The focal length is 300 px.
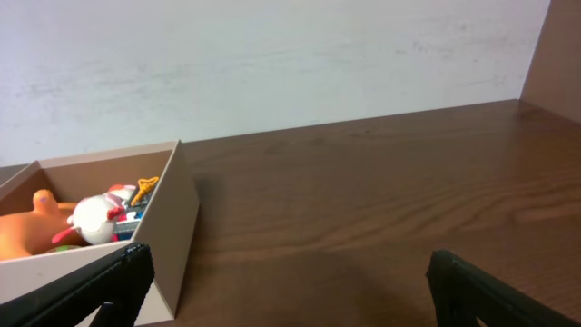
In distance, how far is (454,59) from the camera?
578 mm

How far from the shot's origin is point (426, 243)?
31.8 cm

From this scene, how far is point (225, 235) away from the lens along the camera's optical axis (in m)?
0.36

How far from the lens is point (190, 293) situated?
293 millimetres

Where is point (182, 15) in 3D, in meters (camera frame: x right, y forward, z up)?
(-0.178, 0.497, 0.249)

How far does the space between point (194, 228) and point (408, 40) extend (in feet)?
1.64

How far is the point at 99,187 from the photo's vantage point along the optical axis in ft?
1.28

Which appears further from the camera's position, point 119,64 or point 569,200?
point 119,64

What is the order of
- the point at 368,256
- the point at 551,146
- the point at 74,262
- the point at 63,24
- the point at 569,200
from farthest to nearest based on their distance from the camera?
the point at 63,24, the point at 551,146, the point at 569,200, the point at 368,256, the point at 74,262

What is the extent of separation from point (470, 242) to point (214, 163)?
0.40m

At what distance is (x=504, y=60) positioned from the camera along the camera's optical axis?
589 mm

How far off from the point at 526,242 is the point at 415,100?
0.38 meters

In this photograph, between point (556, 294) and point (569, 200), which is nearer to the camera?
point (556, 294)

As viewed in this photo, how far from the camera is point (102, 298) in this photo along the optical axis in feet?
0.24

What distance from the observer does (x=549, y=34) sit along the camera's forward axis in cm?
55.6

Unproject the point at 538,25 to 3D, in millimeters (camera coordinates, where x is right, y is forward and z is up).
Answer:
(483, 562, 262)

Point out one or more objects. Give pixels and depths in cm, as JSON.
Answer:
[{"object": "white wall", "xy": [271, 63], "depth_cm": 55.1}]

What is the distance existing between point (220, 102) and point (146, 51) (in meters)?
0.15
